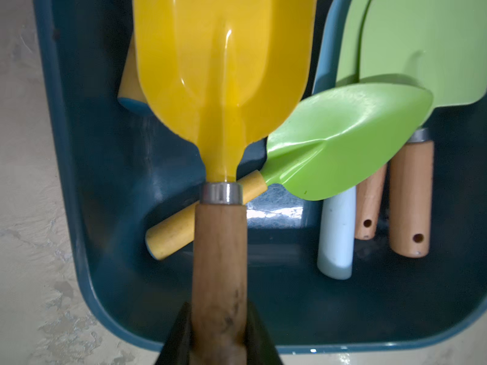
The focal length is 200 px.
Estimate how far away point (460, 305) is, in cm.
12.9
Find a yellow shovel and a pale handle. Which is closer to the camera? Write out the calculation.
Yellow shovel: at (223, 55), depth: about 9.0 cm
Pale handle: at (411, 162), depth: about 14.0 cm
Comparison: 9.0 < 14.0
Closer to the camera: yellow shovel
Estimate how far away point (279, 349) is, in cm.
12.5
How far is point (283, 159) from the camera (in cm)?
15.8
